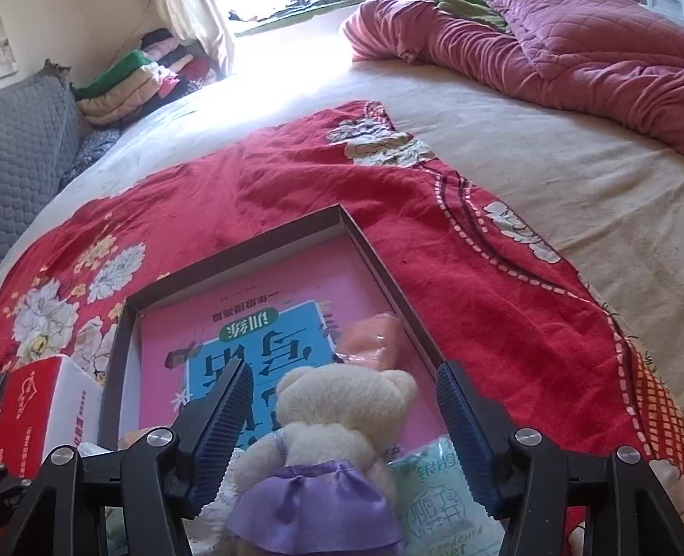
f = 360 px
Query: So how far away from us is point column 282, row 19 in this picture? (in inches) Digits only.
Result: 88.5
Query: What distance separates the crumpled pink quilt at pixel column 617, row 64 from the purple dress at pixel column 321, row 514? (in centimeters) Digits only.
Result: 60.9
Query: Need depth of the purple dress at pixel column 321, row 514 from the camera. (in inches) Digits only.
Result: 3.9
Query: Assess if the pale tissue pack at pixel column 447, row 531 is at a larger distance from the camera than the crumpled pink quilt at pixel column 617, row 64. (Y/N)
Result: N
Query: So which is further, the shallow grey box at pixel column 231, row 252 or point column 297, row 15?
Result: point column 297, row 15
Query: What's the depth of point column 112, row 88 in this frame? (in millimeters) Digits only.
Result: 1437
